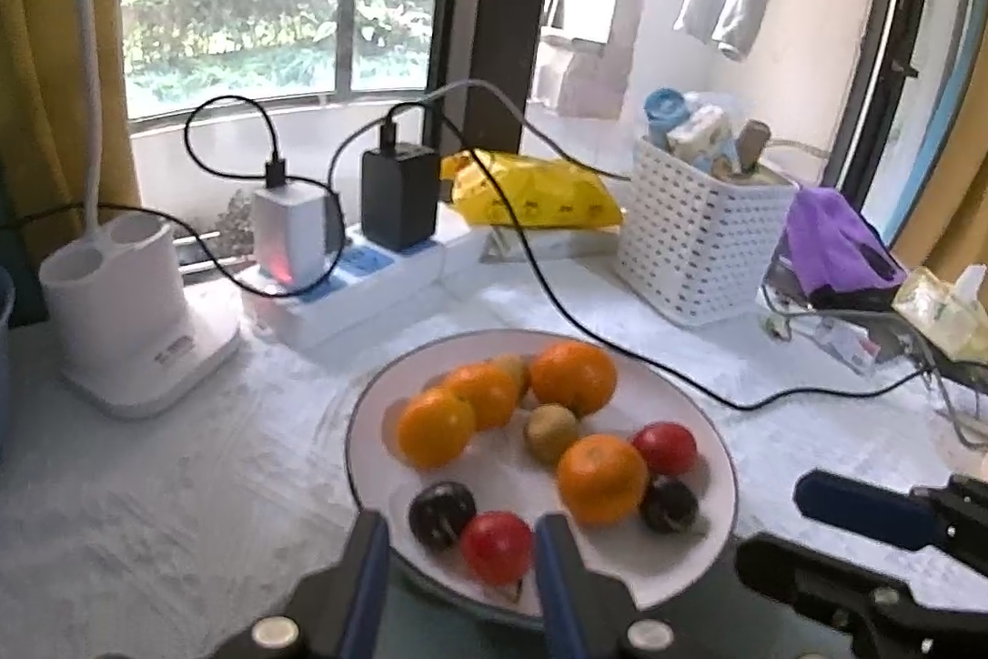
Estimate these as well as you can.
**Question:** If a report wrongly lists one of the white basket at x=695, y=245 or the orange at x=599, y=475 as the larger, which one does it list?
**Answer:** the orange

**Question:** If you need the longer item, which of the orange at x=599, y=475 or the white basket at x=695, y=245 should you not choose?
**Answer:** the orange

